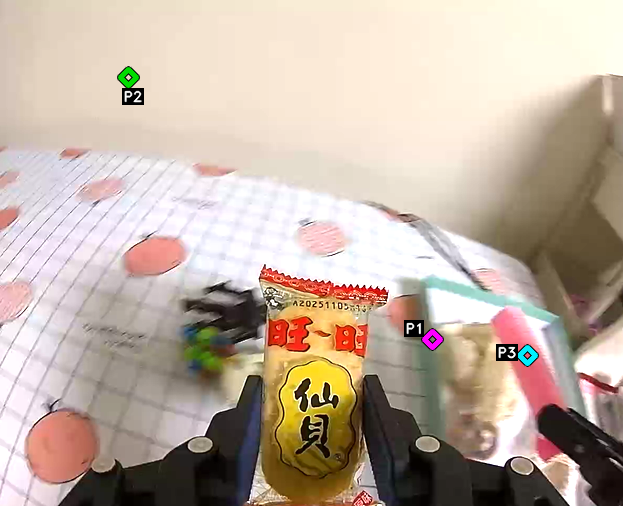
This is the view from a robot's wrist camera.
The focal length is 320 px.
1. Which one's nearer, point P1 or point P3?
Point P3.
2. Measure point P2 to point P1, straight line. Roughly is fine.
Roughly 615 millimeters.
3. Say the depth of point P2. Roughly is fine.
Roughly 446 millimeters.
